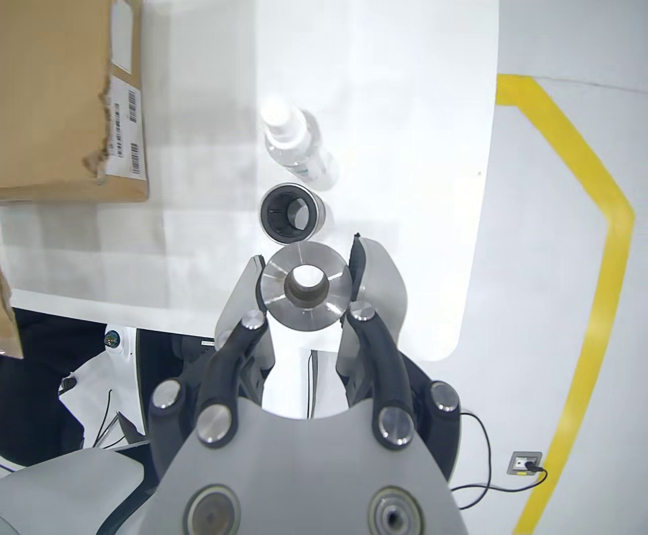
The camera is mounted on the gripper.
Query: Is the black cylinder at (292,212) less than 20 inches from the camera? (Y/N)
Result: Y
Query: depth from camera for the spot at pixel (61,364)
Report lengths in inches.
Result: 23.2 inches
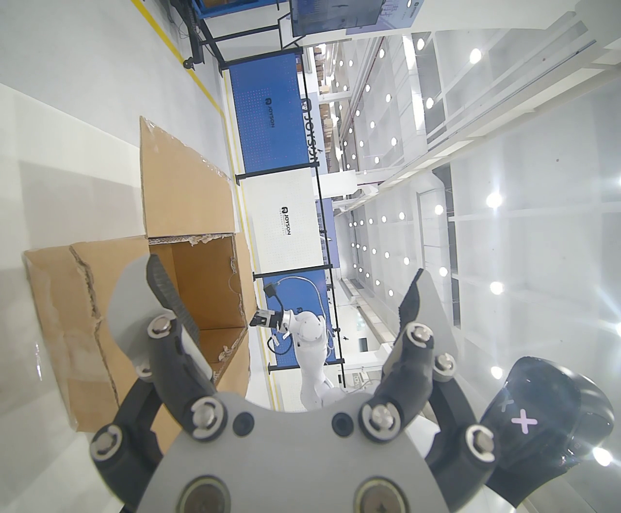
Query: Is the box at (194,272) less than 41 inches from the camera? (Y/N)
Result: Y
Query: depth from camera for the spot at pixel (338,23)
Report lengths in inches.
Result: 75.7 inches
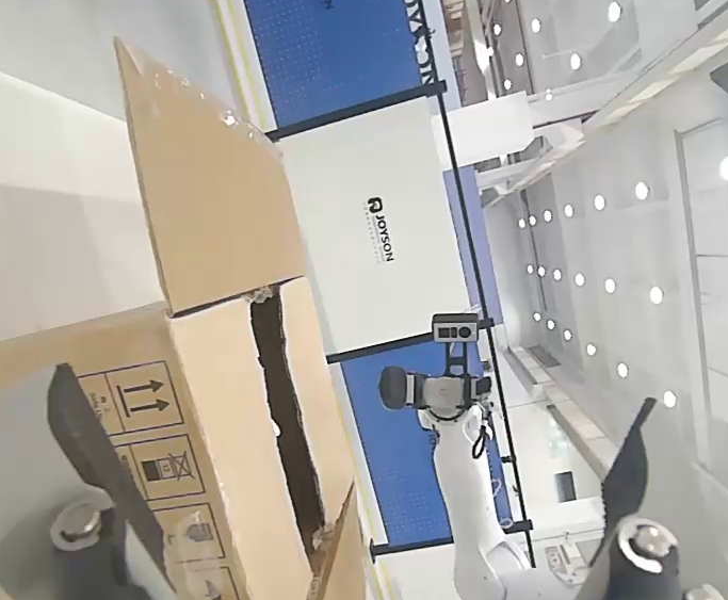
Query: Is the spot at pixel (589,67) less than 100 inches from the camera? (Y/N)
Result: N
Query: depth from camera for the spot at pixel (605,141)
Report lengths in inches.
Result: 259.2 inches
